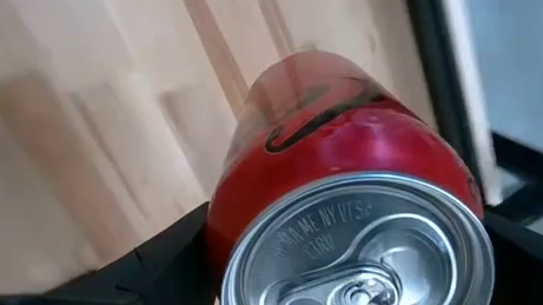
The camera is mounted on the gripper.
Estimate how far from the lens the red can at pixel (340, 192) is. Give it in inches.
2.7 inches
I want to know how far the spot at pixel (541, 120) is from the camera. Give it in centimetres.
129.4 centimetres
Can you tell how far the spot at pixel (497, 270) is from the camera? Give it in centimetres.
7.8 centimetres
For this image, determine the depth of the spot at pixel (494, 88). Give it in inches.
48.1 inches
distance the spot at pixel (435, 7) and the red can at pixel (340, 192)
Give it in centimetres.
23.4 centimetres
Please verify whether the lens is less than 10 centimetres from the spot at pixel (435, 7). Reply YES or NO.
NO
